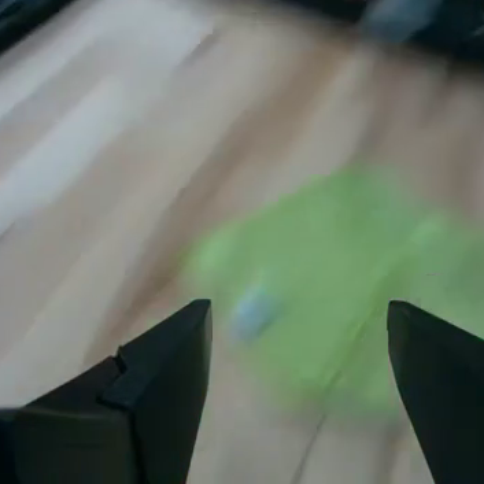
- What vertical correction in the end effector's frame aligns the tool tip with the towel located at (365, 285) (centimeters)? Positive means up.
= -7.0
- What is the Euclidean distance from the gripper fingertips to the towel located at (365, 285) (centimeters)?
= 18.8
